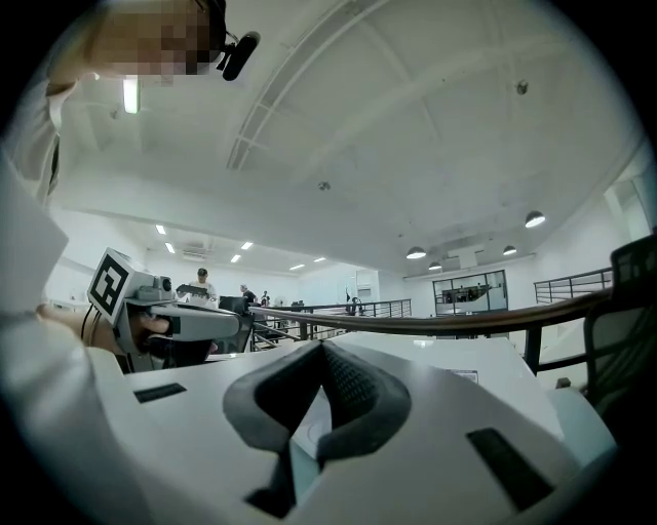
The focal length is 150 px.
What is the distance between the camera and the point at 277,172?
2.689m

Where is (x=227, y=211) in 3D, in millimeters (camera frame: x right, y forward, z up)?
(-1675, 2272, 852)

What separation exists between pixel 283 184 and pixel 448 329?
3.391 meters

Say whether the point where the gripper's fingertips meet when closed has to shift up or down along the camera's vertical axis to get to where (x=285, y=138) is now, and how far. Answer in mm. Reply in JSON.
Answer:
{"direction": "up", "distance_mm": 1980}

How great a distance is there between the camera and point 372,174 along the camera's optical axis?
9.275 ft

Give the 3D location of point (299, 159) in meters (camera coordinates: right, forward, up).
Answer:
(-0.501, 2.434, 1.828)

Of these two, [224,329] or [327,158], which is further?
[327,158]

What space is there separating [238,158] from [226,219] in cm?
108.1

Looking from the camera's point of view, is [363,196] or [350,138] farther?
[363,196]

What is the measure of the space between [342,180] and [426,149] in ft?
5.683

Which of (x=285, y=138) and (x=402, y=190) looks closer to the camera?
(x=285, y=138)

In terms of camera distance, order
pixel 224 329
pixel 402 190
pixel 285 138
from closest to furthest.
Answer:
pixel 224 329
pixel 285 138
pixel 402 190

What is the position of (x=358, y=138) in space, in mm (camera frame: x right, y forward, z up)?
(504, 2101, 2004)

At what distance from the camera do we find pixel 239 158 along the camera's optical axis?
2.131 meters

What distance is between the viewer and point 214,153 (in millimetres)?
1923

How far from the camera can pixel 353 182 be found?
3.035 meters

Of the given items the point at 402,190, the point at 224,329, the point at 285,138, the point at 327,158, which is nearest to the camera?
the point at 224,329

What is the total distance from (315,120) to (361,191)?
1844 mm

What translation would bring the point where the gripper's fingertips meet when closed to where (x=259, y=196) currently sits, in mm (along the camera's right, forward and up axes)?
(-1270, 2534, 1293)

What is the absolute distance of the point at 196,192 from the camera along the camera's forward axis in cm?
192.3

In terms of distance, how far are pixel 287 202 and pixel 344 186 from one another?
1.256m

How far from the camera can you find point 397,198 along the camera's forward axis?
344.0 centimetres

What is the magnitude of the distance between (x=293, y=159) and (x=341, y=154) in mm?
853

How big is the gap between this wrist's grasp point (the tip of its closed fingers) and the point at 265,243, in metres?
2.861

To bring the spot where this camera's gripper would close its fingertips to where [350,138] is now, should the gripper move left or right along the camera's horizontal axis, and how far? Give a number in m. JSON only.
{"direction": "right", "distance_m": 0.372}

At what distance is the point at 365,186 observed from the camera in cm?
312.8

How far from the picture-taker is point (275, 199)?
2853 millimetres
